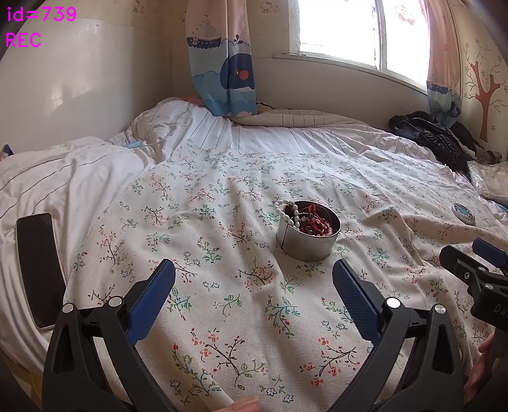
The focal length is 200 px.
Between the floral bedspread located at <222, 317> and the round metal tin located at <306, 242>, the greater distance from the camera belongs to the round metal tin.
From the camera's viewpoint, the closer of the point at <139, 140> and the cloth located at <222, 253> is the cloth located at <222, 253>.
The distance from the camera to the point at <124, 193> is 0.303 meters.
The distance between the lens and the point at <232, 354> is 0.151 meters.
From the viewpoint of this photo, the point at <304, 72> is 0.938 meters away.
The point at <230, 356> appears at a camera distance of 0.150 meters.
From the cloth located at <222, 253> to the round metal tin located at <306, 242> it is 0.126 meters.
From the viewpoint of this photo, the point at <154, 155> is 0.568 meters away.
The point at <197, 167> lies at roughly 0.569 meters from the camera.
